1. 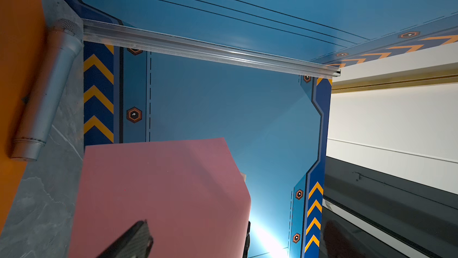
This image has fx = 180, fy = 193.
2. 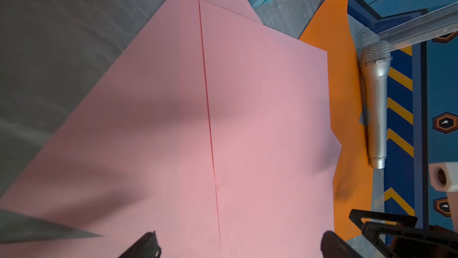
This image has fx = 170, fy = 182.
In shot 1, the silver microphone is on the left.
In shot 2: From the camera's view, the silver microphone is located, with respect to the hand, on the right.
